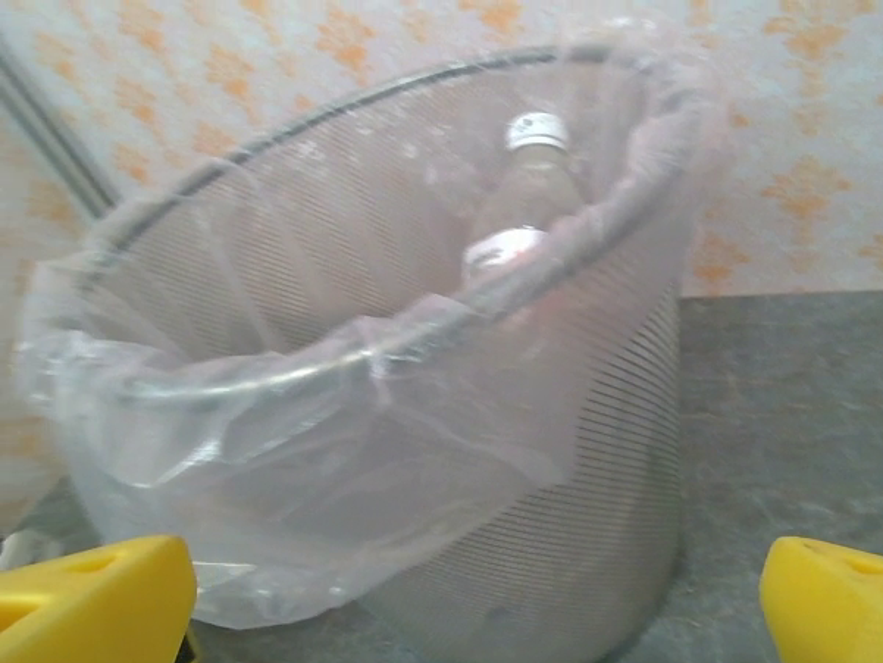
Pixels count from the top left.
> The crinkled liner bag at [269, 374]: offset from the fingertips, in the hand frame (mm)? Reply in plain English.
The fingertips need to go 50 millimeters left, 7 millimeters up and 52 millimeters forward.
